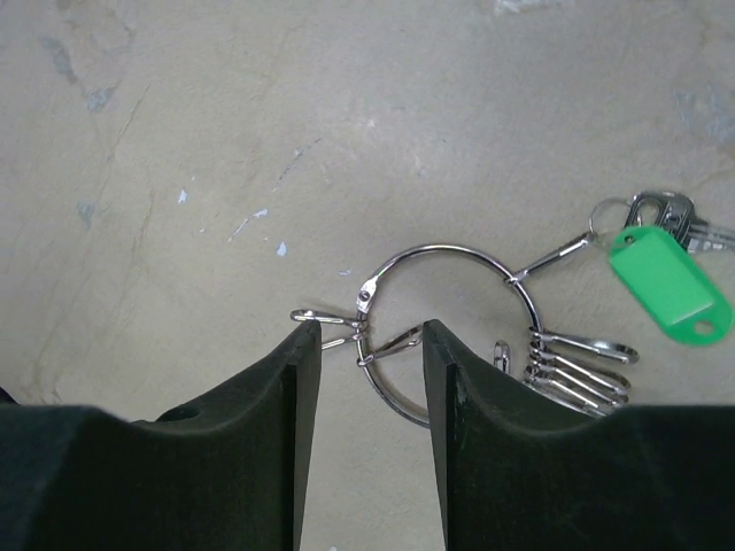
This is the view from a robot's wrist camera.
1. how far to the green tag from the fingertips
(in inches)
4.1 inches, roughly.
